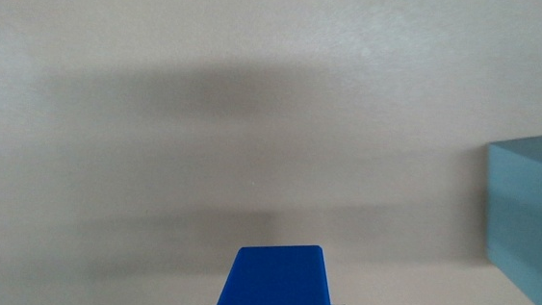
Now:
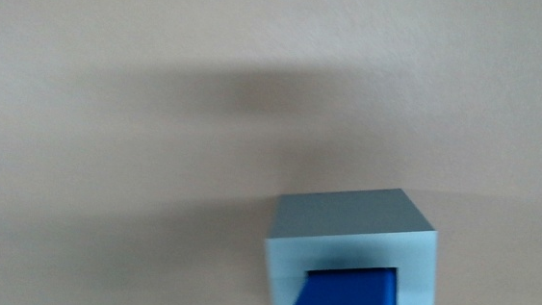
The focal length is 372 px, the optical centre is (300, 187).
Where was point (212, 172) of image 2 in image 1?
[415, 118]
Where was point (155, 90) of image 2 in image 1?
[361, 29]
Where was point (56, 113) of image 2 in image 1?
[248, 59]
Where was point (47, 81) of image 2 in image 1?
[241, 23]
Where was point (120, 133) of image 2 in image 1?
[319, 79]
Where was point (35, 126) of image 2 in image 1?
[223, 76]
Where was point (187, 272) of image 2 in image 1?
[376, 230]
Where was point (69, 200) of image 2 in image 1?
[255, 158]
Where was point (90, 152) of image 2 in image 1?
[282, 102]
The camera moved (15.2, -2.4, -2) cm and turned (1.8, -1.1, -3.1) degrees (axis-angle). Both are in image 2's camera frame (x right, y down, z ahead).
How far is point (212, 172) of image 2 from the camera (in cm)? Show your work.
Same point in image 1: (415, 118)
Lens distortion: small
Corrected for the turn = (415, 118) rotated by (-1.8, 1.1, 3.1) degrees = (426, 136)
Shift in x = 426 - 212 = 214 px
Pixels from centre = 426 - 300 = 126 px
Depth = (focal length * move right - pixels from centre * move ahead) / shift = (372 * 15.2 - 126 * (-2)) / 214 = (5654.4 - (-252)) / 214 = 5906.4 / 214 = 27.6 cm
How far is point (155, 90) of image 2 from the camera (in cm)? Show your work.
Same point in image 1: (361, 29)
Lens distortion: small
Corrected for the turn = (361, 29) rotated by (-1.8, 1.1, 3.1) degrees = (376, 46)
Shift in x = 376 - 155 = 221 px
Pixels from centre = 376 - 300 = 76 px
Depth = (focal length * move right - pixels from centre * move ahead) / shift = (372 * 15.2 - 76 * (-2)) / 221 = (5654.4 - (-152)) / 221 = 5806.4 / 221 = 26.3 cm
